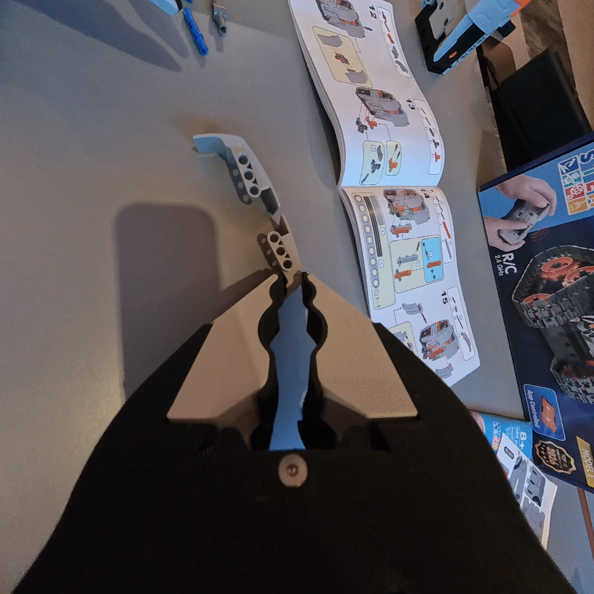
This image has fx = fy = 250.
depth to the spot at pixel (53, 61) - 11.9 cm
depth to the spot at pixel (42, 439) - 10.3 cm
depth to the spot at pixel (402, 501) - 4.6 cm
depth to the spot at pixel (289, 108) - 17.8 cm
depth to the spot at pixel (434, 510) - 4.5 cm
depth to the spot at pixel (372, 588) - 3.7 cm
